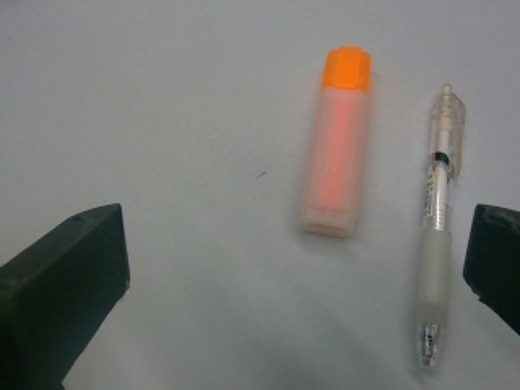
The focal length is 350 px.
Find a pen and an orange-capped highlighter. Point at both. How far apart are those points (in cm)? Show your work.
Pen: at (450, 109), depth ≈ 18.9 cm
Orange-capped highlighter: at (337, 147), depth ≈ 16.4 cm
Offset across the image ≈ 7.1 cm
Depth offset = 18.9 - 16.4 = 2.5 cm
Distance = sqrt(offset across the image^2 + depth offset^2) = sqrt(7.1^2 + 2.5^2) = 7.5 cm
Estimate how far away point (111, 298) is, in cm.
8.2
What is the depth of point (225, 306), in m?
0.14
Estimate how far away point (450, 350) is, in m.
0.13
